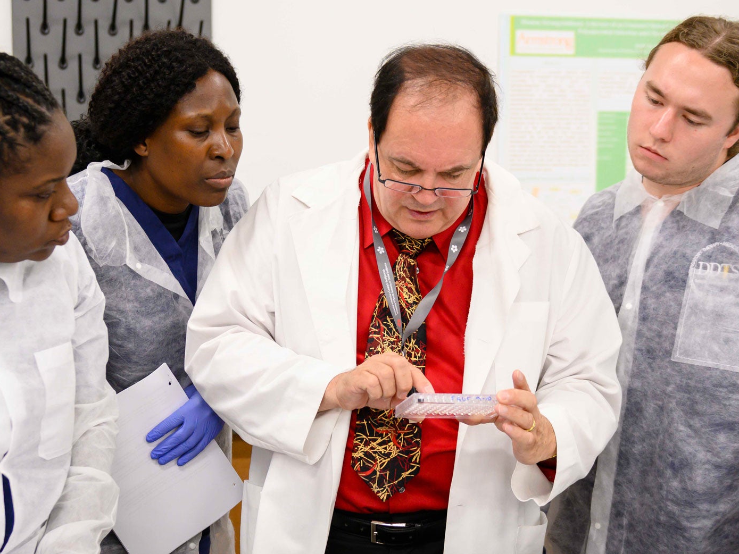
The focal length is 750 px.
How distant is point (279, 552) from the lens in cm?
125

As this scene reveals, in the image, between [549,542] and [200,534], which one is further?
[549,542]

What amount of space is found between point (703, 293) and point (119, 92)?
1195 millimetres

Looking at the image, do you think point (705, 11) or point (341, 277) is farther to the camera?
point (705, 11)

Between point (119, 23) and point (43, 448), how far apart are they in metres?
1.80

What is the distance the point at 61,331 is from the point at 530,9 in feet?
7.57

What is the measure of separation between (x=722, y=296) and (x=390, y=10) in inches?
64.9

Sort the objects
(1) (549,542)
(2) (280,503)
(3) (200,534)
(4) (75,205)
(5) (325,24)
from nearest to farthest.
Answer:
(4) (75,205), (2) (280,503), (3) (200,534), (1) (549,542), (5) (325,24)

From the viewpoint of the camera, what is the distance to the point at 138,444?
1360 mm

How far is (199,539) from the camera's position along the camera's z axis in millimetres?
1501

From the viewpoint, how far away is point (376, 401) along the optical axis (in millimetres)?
1191

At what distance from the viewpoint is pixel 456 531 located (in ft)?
4.20

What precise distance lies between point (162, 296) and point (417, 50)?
2.19 feet

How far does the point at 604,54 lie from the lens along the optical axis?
291 centimetres

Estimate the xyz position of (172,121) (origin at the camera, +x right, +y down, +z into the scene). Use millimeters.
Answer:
(-376, -296, 1402)

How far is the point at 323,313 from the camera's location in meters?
1.31

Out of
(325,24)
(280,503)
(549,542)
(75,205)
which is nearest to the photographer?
(75,205)

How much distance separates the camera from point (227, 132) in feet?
4.81

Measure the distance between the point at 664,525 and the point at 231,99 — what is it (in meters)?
1.20

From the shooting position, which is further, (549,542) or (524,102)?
(524,102)

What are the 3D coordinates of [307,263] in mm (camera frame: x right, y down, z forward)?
(-113, -24, 1351)

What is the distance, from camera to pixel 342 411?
4.16 feet

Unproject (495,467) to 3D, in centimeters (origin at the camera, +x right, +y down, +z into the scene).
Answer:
(21, 32, 131)
